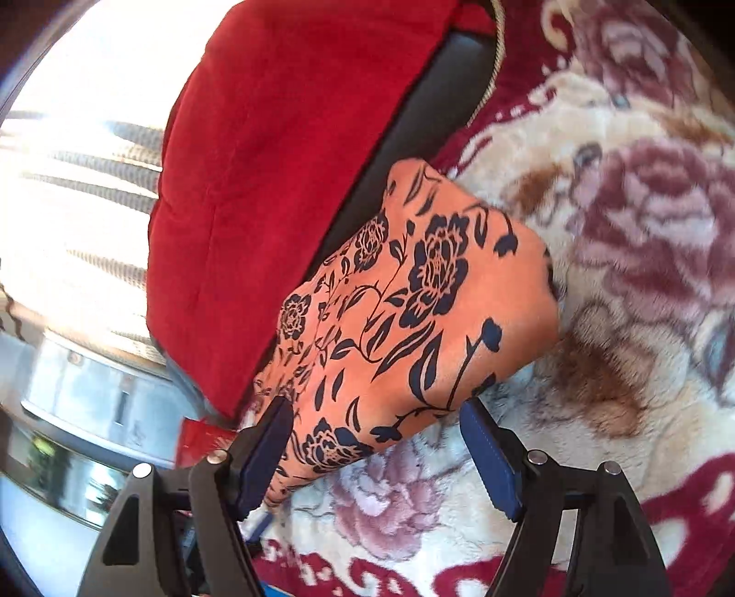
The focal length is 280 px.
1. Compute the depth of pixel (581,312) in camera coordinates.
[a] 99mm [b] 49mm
a
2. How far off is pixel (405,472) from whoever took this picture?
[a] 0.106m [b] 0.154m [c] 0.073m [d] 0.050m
b
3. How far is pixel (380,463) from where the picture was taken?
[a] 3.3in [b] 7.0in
b
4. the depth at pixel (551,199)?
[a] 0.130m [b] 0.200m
a
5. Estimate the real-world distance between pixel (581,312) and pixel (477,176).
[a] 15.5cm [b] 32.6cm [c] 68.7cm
a
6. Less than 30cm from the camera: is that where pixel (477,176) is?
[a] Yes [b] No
a
